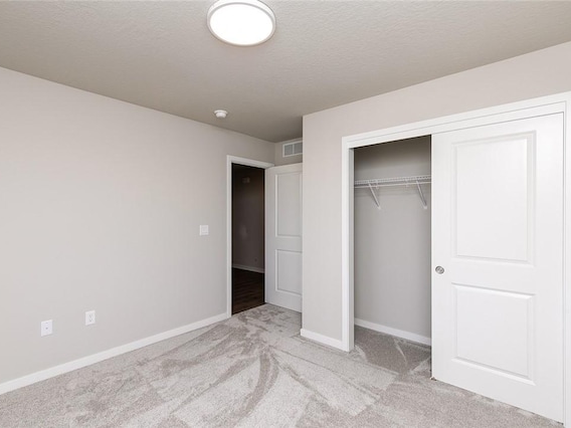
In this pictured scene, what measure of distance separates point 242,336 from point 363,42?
293cm

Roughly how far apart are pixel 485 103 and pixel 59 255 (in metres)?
3.54

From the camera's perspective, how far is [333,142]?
312 cm

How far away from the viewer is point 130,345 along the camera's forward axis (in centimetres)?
296

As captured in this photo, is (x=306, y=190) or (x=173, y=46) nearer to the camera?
(x=173, y=46)

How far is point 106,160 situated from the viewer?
281cm

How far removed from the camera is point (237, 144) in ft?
13.3

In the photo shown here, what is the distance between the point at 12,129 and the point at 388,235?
11.7 feet

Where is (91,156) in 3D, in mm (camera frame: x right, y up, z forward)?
(-1747, 521, 2715)

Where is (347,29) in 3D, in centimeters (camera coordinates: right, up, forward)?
(36, 108, 182)

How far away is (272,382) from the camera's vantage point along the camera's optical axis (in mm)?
2420

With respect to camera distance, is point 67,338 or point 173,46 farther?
point 67,338

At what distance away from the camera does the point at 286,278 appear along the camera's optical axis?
437 cm

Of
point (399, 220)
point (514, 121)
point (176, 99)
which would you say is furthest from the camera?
point (399, 220)

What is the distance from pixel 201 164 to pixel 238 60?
170 centimetres

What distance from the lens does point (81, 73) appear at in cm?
232

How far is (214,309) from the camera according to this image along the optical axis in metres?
3.76

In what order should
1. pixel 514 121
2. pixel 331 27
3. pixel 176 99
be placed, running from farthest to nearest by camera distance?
pixel 176 99 > pixel 514 121 > pixel 331 27

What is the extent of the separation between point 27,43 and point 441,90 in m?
2.93

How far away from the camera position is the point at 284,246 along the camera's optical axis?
4381 mm

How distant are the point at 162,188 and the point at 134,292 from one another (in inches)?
43.4

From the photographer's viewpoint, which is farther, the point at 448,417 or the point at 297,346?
the point at 297,346

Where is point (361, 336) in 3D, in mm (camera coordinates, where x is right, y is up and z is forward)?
(831, -1345, 3424)
